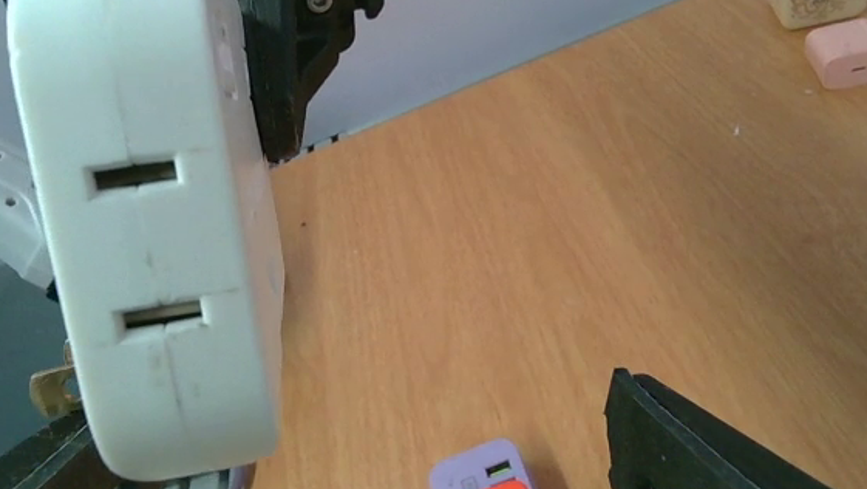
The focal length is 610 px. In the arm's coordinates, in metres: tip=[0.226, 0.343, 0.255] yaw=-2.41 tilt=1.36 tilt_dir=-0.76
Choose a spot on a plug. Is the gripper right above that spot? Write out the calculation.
Plug: at (147, 198)
Where the gripper would land: (385, 407)
Gap right in the picture ≈ -0.001 m
Gap up in the picture ≈ -0.013 m (measured in the arm's xy plane; from this camera angle, the point appears above the landing spot)
Picture right, in the arm's axes = (cos(yaw), sin(yaw)) = (cos(-2.41), sin(-2.41)) = (-0.744, -0.668)
Picture up, in the arm's axes = (-sin(yaw), cos(yaw)) = (0.668, -0.744)
Move = gap right × picture right + gap up × picture up = -0.001 × (-0.744, -0.668) + (-0.013) × (0.668, -0.744) = (-0.008, 0.010) m
Goal = tip + move = (0.226, 0.343) + (-0.008, 0.010) = (0.218, 0.353) m
Length of the move = √((-0.008)² + 0.010²) = 0.013 m
Lined up (within 0.02 m)? 0.013 < 0.02, so yes
